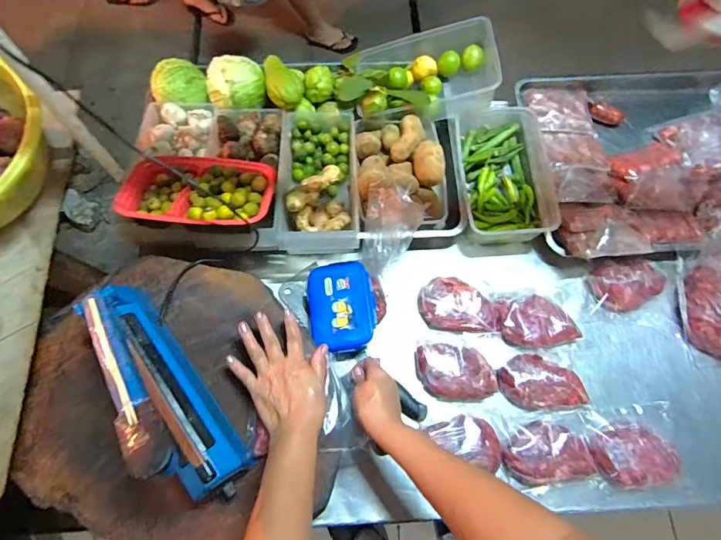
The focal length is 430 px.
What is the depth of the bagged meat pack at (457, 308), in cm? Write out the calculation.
Edge pixels: (417, 306), (495, 306)
Real span ≈ 13.3 cm
Span in pixels = 495 − 417 = 78 px
Distance from the camera = focal length × real span / span in pixels = 430 × 13.3 / 78 = 73.3 cm
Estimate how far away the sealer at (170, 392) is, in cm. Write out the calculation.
Edge pixels: (91, 291), (224, 493)
Real span ≈ 28.0 cm
Span in pixels = √((224 − 91)² + (493 − 291)²) = 242 px
Distance from the camera = focal length × real span / span in pixels = 430 × 28.0 / 242 = 49.8 cm
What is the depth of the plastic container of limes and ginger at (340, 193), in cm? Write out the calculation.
Edge pixels: (318, 113), (318, 254)
Real span ≈ 25.1 cm
Span in pixels = 254 − 113 = 141 px
Distance from the camera = focal length × real span / span in pixels = 430 × 25.1 / 141 = 76.5 cm
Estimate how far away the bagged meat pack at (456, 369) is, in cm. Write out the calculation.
Edge pixels: (416, 373), (494, 373)
Real span ≈ 12.7 cm
Span in pixels = 494 − 416 = 78 px
Distance from the camera = focal length × real span / span in pixels = 430 × 12.7 / 78 = 70.0 cm
